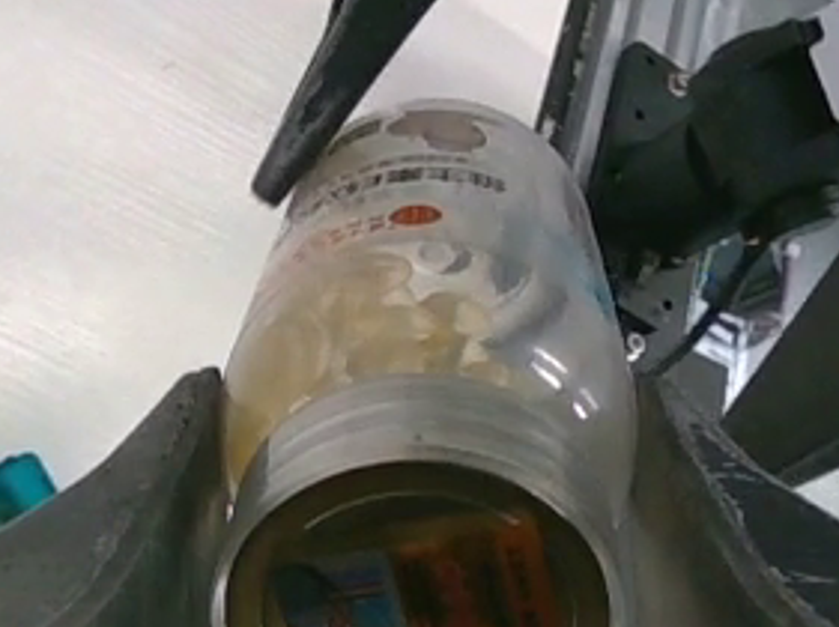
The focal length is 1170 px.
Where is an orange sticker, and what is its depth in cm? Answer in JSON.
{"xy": [479, 583], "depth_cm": 11.1}
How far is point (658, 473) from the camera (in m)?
0.114
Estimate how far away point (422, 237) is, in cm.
13.6
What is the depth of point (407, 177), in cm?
15.0
